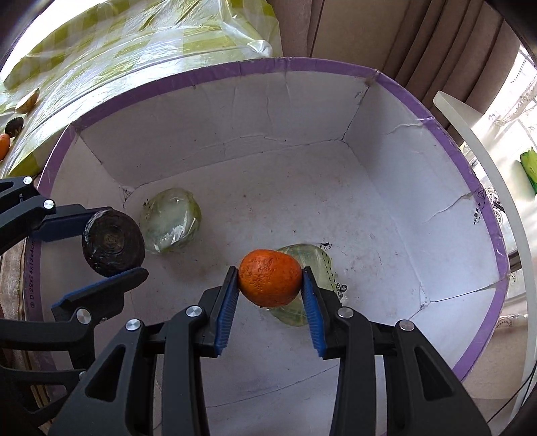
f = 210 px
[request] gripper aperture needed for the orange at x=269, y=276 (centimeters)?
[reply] Somewhere near 3.5 cm.
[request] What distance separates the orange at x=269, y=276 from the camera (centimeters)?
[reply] Estimated at 10.3 cm.
